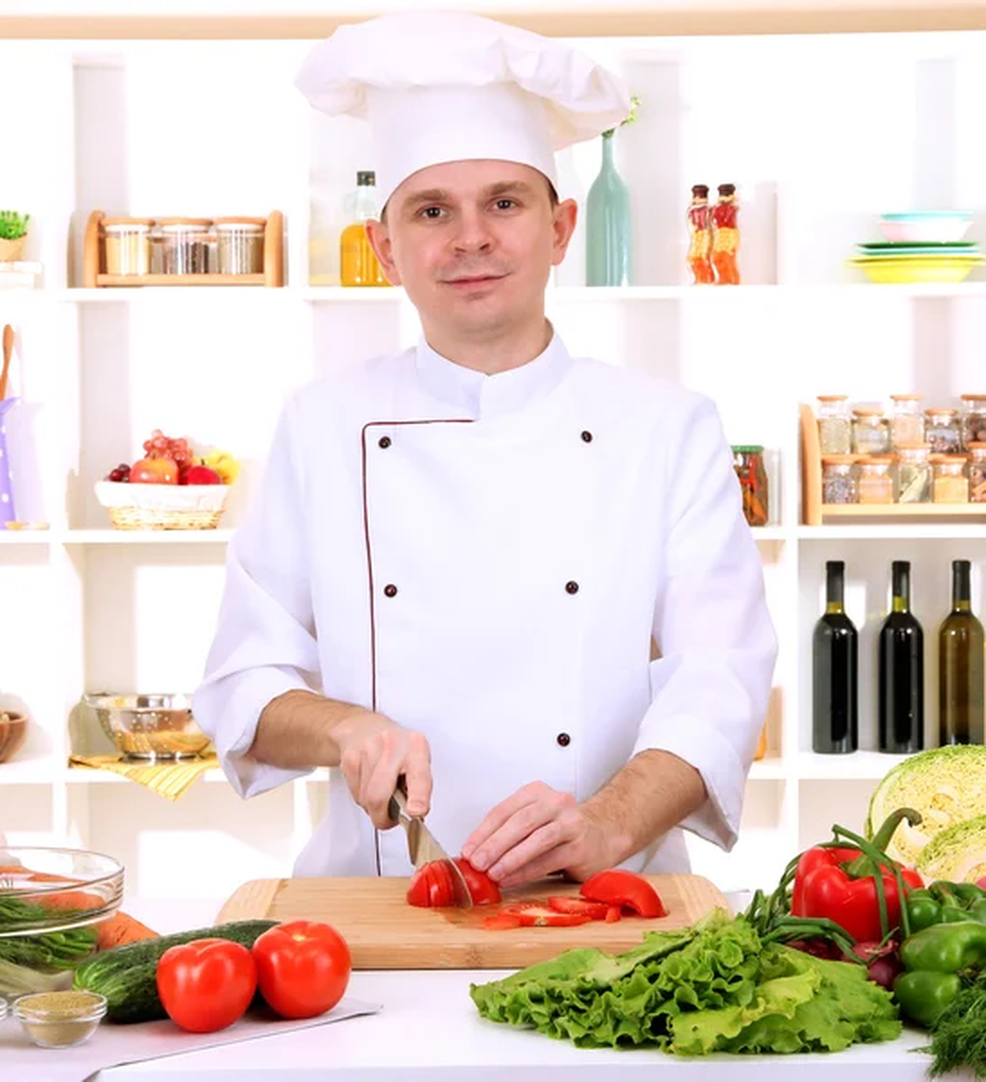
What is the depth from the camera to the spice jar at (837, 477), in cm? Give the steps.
Edge pixels: (839, 455), (839, 505)
Real span parallel to the image plane ~ 11.3 cm
Span in pixels = 505 - 455 = 50 px
Focal length ~ 1720 px
Distance from the camera = focal length * real span / span in pixels = 1720 * 11.3 / 50 = 388.7 cm
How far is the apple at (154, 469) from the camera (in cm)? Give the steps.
Edge pixels: (129, 471), (179, 473)
Real span parallel to the image plane ~ 11.1 cm
Span in pixels = sqrt((179 - 129)**2 + (473 - 471)**2) = 50 px
Distance from the camera = focal length * real span / span in pixels = 1720 * 11.1 / 50 = 381.8 cm
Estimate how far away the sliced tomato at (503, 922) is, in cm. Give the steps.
Edge pixels: (482, 923), (521, 923)
Real span parallel to the image plane ~ 3.7 cm
Span in pixels = 521 - 482 = 39 px
Distance from the camera = focal length * real span / span in pixels = 1720 * 3.7 / 39 = 163.2 cm
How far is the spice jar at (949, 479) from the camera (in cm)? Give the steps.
Edge pixels: (949, 454), (949, 504)
Real span parallel to the image plane ~ 11.5 cm
Span in pixels = 504 - 454 = 50 px
Distance from the camera = focal length * real span / span in pixels = 1720 * 11.5 / 50 = 395.6 cm
